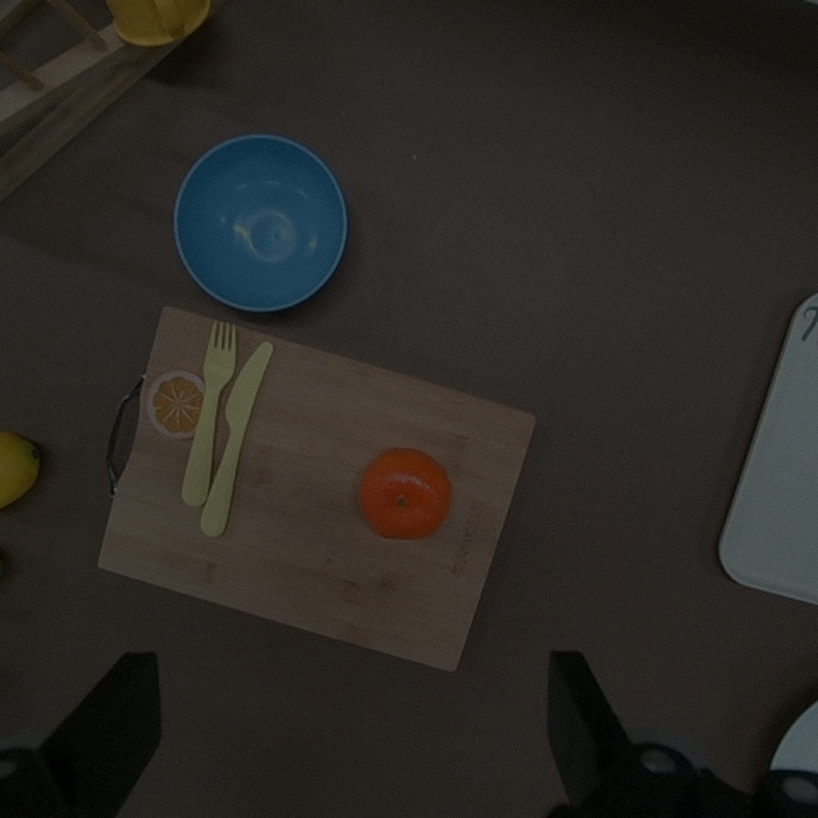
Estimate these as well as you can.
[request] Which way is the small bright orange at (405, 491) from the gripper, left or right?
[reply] Right.
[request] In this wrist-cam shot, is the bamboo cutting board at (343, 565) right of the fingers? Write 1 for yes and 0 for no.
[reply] 0
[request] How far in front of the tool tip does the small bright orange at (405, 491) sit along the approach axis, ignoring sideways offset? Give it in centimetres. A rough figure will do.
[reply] About 34 cm.
